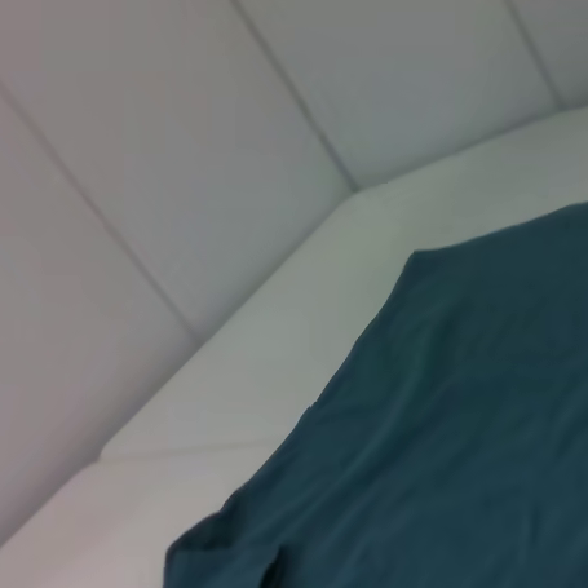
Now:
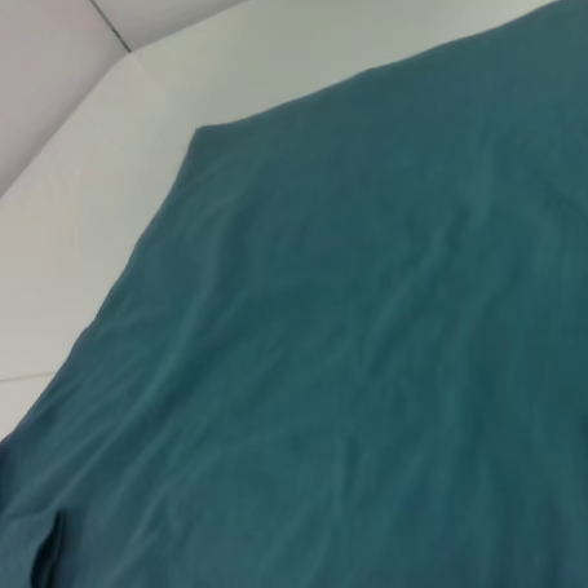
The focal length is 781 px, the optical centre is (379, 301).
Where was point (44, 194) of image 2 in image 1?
[279, 302]
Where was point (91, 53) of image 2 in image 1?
[326, 191]
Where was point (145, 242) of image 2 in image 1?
[363, 341]
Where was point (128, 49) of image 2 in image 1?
[355, 191]
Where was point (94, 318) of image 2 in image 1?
[317, 400]
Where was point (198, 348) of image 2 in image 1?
[404, 426]
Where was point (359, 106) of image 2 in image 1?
[558, 237]
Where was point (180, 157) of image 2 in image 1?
[396, 275]
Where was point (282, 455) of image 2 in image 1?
[473, 514]
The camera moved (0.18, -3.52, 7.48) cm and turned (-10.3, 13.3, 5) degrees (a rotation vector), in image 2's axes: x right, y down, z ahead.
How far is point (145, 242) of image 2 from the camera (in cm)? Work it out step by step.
Match in image 1: (363, 341)
Lens distortion: small
Corrected for the turn = (363, 341) rotated by (10.3, -13.3, -5) degrees = (174, 208)
Shift in y = 208 - 242 = -34 px
Pixels from centre = 208 - 301 = -93 px
Depth = (focal length * move down - pixels from centre * move ahead) / shift = (781 * (-3.52) - (-93) * 7.48) / (-34) = (-2749.12 - (-695.64)) / (-34) = -2053.48 / (-34) = 60.4 cm
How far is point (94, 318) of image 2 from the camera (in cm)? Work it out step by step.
Match in image 1: (317, 400)
Lens distortion: small
Corrected for the turn = (317, 400) rotated by (10.3, -13.3, -5) degrees = (132, 273)
Shift in y = 273 - 318 = -45 px
Pixels from centre = 273 - 301 = -28 px
Depth = (focal length * move down - pixels from centre * move ahead) / shift = (781 * (-3.52) - (-28) * 7.48) / (-45) = (-2749.12 - (-209.44)) / (-45) = -2539.68 / (-45) = 56.4 cm
